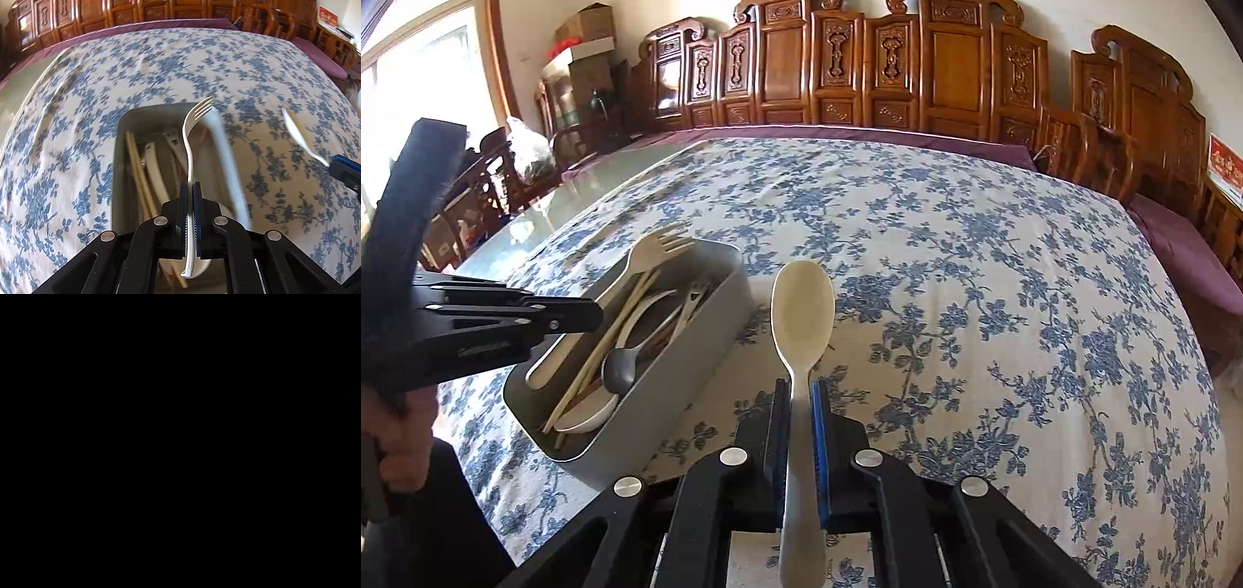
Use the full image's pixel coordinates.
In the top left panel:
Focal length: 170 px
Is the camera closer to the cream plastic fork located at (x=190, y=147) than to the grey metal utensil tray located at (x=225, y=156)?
yes
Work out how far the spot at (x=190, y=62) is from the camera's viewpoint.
0.371 metres
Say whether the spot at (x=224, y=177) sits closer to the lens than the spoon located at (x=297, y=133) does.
no
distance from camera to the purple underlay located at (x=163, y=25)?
0.870 metres
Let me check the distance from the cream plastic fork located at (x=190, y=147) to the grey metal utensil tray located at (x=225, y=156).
0.052 metres
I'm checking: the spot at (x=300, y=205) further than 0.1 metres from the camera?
yes
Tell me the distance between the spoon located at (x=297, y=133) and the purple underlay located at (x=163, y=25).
1.065 metres
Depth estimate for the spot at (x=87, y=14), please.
0.834 metres
